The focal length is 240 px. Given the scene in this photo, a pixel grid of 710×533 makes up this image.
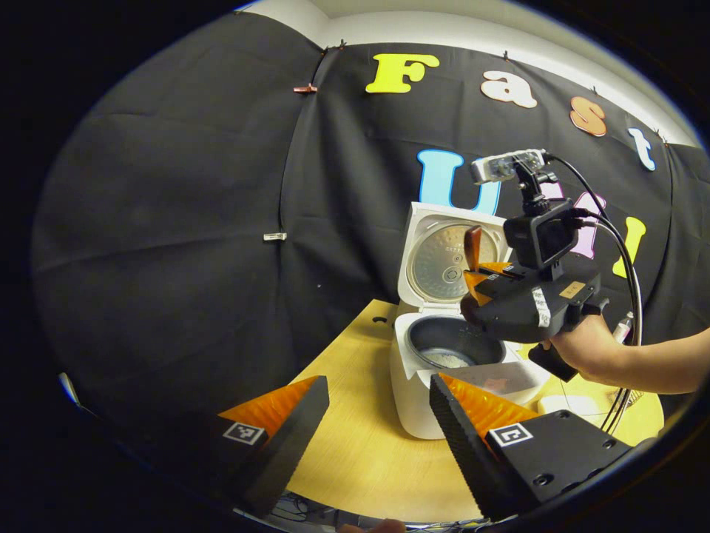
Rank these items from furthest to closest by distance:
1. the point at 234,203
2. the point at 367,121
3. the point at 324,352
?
the point at 367,121, the point at 234,203, the point at 324,352

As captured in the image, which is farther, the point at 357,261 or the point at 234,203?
the point at 357,261

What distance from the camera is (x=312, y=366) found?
0.512 metres

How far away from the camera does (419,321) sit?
0.482 m

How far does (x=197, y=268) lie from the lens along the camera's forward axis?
0.615 m

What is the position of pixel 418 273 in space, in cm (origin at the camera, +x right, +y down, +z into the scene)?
(13.5, 1.7, 48.7)

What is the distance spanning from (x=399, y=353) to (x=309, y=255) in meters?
0.684

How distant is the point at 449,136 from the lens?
69.3 cm

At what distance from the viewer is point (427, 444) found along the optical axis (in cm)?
28.7

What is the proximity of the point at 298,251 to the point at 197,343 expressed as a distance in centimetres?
57.9

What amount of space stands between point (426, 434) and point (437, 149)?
937 millimetres

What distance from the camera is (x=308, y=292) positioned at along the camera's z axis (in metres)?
1.013

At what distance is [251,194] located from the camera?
0.742m

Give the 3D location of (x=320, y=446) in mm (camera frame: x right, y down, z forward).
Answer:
(-68, 337, 284)

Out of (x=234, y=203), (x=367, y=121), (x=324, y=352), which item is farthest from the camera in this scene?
(x=367, y=121)

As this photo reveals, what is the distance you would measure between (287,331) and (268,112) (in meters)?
1.053

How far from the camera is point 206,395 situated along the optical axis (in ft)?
2.122

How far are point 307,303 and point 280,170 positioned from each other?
646mm

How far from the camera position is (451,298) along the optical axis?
0.515m

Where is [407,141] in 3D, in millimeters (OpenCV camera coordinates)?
(185, -533, 752)

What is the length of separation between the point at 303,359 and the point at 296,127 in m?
1.198

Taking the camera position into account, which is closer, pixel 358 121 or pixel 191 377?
pixel 191 377
